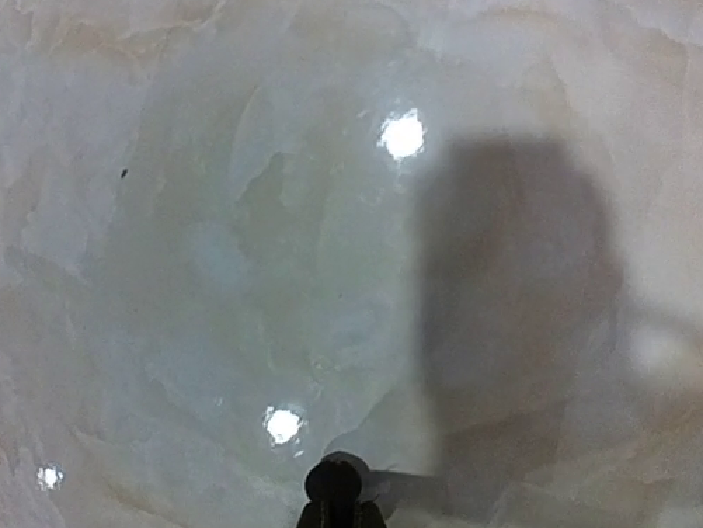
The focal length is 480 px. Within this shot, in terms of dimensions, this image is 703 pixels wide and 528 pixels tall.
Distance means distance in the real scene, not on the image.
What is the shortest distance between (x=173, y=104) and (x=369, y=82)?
0.05m

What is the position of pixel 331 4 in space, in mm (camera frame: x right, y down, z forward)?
(-4, -54, 91)

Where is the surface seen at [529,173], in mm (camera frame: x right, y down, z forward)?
(35, -18, 88)

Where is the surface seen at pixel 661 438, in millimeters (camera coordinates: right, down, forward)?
(72, 39, 89)

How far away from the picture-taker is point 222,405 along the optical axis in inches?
4.33

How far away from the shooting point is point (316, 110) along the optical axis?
95 mm

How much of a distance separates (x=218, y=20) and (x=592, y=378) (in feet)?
0.37

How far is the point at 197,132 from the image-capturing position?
0.331 feet

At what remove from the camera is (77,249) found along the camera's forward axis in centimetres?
11.3

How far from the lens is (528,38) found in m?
0.08

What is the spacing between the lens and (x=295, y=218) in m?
0.10

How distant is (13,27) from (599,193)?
6.49 inches

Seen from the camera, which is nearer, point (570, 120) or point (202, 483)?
point (570, 120)

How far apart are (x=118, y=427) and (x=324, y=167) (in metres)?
0.09

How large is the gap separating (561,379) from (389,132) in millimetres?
62

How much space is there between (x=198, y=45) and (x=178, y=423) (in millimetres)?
93

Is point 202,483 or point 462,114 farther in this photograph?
point 202,483

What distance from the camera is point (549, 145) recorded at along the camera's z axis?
8.7cm

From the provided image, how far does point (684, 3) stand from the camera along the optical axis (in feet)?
0.25

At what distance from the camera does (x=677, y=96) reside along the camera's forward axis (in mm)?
79

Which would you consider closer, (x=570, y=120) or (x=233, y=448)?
(x=570, y=120)
